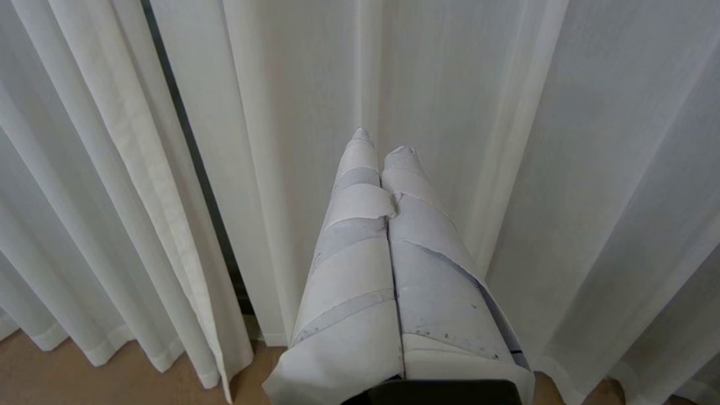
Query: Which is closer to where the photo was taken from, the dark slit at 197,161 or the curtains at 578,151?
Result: curtains
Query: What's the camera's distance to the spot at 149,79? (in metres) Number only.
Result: 0.625
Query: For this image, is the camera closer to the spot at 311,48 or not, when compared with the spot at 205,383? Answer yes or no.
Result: yes
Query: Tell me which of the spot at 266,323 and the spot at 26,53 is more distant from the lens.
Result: spot at 266,323
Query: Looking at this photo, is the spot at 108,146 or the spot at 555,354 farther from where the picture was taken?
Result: spot at 555,354
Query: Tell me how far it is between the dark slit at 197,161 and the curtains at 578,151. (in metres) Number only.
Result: 0.689
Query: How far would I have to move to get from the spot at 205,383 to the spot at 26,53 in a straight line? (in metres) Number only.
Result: 0.875
